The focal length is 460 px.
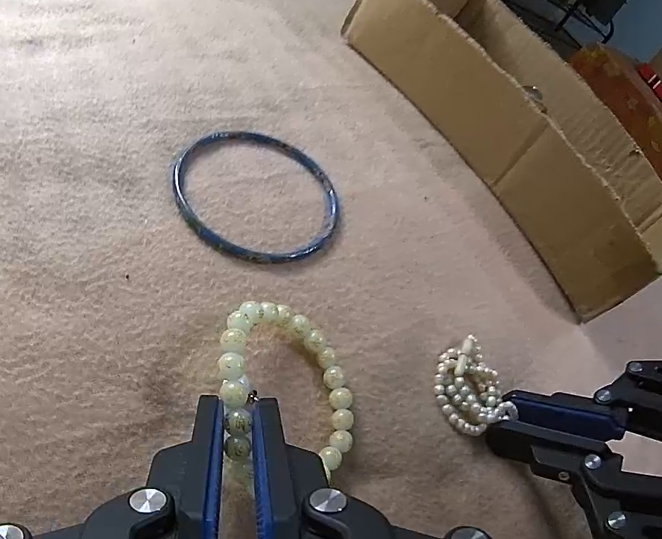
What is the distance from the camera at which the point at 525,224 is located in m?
0.258

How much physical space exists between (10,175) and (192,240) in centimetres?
7.7

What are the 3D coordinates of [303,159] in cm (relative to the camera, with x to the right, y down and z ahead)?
(-1.2, -5.1, 20.9)

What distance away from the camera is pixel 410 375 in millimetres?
176

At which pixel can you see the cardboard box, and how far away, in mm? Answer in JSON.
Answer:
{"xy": [517, 135], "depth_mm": 236}

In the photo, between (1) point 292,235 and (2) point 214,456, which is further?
(1) point 292,235

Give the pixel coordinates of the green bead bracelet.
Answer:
(292, 377)

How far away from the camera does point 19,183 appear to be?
0.141 m

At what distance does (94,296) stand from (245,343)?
0.174ft

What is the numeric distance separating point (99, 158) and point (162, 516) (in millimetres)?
144

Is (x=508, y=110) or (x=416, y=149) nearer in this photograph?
(x=508, y=110)

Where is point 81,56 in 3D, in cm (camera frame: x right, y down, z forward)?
(-11.9, -11.0, 18.8)

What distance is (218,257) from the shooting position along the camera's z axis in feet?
0.538

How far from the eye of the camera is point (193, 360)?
0.460ft

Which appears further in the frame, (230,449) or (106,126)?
(106,126)

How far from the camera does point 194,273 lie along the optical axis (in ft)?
0.512

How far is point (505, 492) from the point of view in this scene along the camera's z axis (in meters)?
0.170

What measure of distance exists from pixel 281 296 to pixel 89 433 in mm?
83

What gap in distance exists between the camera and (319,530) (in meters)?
0.074
